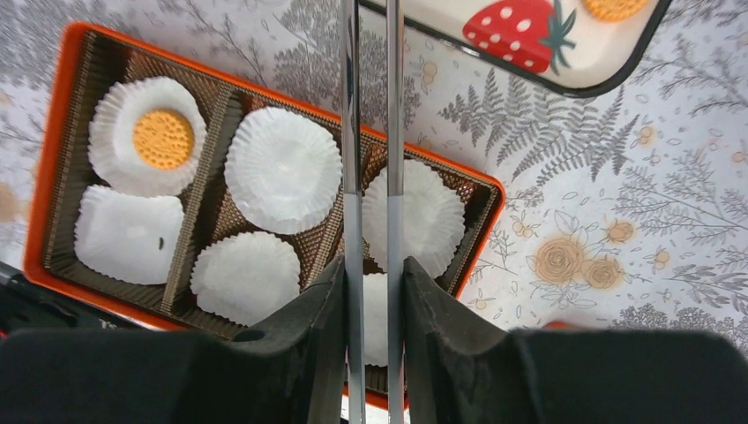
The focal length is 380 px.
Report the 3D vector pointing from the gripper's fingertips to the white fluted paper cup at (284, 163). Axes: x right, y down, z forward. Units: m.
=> -0.076, -0.062, 0.165
